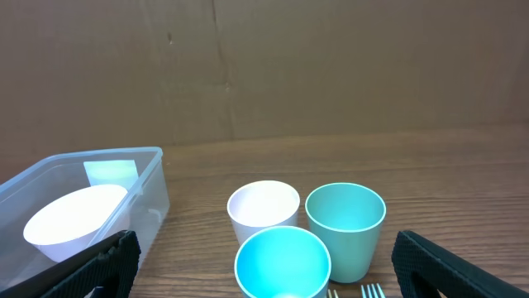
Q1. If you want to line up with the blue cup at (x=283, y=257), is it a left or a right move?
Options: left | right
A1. right

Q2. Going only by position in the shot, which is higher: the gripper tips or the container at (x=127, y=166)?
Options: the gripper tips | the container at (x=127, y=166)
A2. the container at (x=127, y=166)

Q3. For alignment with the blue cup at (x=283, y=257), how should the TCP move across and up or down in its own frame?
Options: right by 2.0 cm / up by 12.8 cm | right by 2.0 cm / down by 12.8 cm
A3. right by 2.0 cm / down by 12.8 cm

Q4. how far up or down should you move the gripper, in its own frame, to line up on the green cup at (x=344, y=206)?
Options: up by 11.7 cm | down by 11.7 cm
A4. down by 11.7 cm

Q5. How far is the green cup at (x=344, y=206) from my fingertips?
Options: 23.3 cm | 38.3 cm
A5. 23.3 cm

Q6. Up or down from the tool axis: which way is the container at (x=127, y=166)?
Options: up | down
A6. down

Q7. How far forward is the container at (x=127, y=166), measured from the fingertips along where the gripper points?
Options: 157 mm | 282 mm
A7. 282 mm

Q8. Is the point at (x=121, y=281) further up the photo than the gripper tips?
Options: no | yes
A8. no

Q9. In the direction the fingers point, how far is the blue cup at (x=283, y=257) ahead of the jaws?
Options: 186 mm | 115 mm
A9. 115 mm

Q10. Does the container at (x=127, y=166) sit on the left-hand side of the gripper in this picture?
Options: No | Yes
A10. Yes

